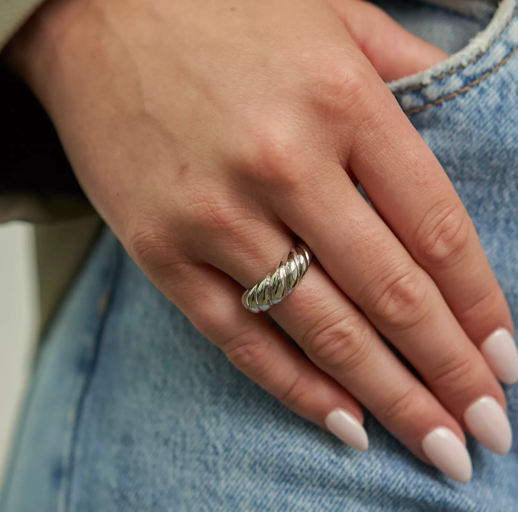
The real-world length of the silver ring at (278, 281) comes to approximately 0.8 in.
